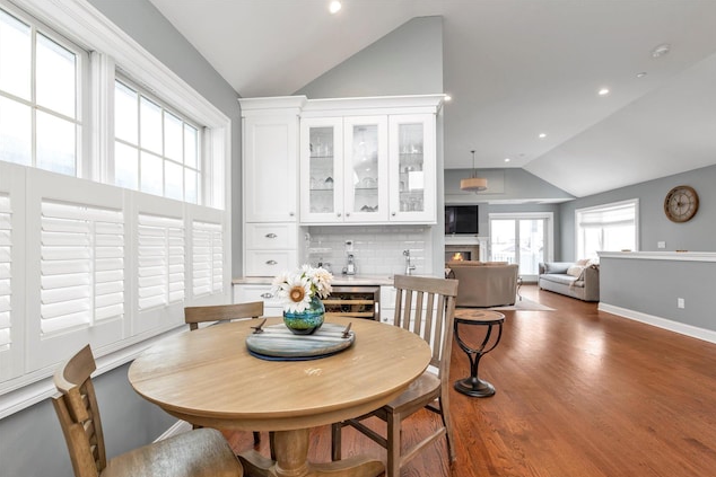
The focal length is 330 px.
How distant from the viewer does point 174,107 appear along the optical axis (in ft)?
7.24

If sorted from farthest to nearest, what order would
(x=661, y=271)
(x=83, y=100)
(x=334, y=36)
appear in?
(x=661, y=271)
(x=334, y=36)
(x=83, y=100)

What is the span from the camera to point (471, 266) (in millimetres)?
5915

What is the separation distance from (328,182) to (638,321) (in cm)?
488

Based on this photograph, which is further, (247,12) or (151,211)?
(247,12)

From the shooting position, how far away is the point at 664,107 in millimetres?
4708

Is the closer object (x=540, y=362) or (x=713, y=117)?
(x=540, y=362)

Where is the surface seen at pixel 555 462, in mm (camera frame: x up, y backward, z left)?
(-1181, -1754, -1036)

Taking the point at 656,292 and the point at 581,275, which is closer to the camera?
the point at 656,292

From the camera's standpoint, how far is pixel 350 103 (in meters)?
2.97

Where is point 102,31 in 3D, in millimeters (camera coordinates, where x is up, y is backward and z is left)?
(950, -1532, 1169)

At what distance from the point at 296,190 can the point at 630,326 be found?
4.80m

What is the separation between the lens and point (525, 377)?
287cm

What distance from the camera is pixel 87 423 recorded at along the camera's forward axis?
956mm

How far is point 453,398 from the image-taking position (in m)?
2.48

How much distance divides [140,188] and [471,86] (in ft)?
13.5

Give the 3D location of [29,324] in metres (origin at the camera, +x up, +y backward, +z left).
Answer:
(-0.30, -1.18, 1.15)

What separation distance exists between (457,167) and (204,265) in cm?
769

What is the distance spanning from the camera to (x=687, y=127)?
4827mm

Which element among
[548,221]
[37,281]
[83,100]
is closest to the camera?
[37,281]

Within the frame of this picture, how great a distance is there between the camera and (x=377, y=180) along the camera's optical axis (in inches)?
118

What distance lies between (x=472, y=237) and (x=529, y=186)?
1.96 metres

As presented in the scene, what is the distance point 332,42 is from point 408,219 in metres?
1.69
